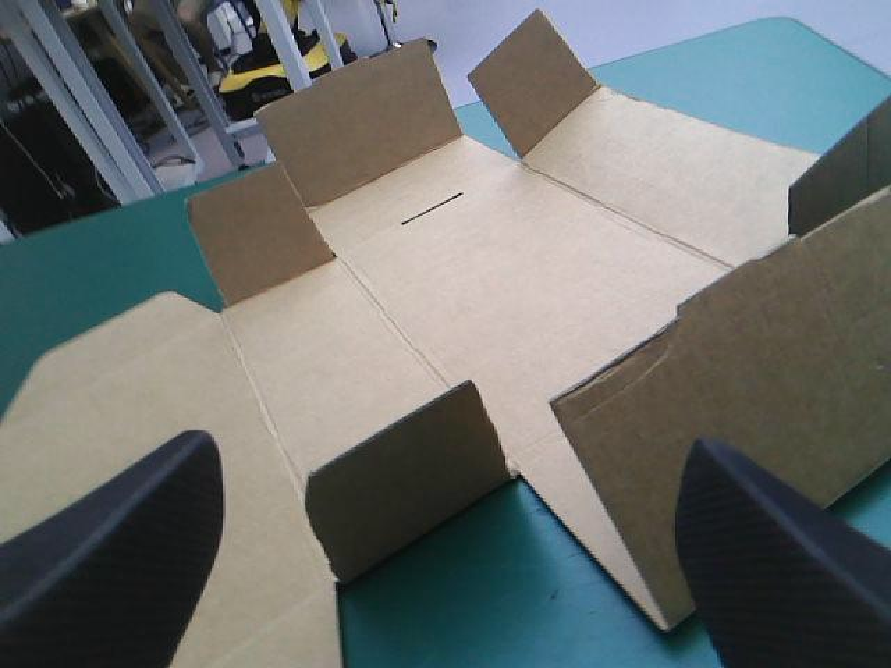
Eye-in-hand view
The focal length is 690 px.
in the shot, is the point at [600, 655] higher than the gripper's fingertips no
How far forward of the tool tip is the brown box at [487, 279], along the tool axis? 0.342 m
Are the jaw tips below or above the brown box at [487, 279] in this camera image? below
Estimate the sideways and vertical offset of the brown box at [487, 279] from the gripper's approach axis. 0.028 m to the right and 0.078 m down
